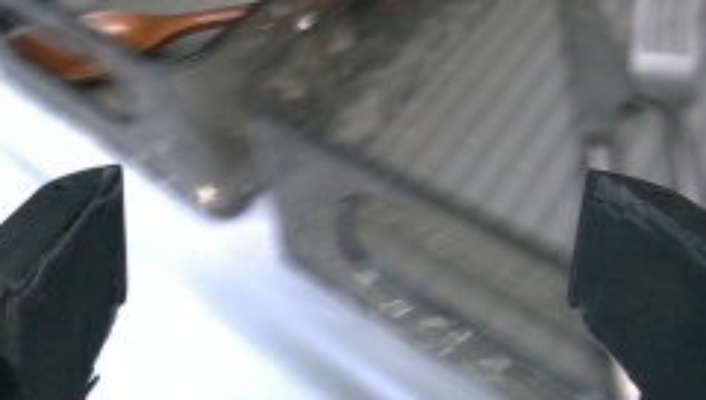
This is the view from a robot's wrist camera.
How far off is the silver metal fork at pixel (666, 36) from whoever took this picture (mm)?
Maybe 268 mm.
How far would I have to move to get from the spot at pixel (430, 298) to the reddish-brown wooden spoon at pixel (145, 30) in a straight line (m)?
Just about 0.175 m.
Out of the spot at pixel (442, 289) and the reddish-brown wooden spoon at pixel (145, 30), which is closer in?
The closer one is the spot at pixel (442, 289).
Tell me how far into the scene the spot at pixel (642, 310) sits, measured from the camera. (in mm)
Roughly 88 mm from the viewpoint.
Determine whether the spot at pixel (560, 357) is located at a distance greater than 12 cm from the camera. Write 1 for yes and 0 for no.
1
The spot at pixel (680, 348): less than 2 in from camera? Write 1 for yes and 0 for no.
0
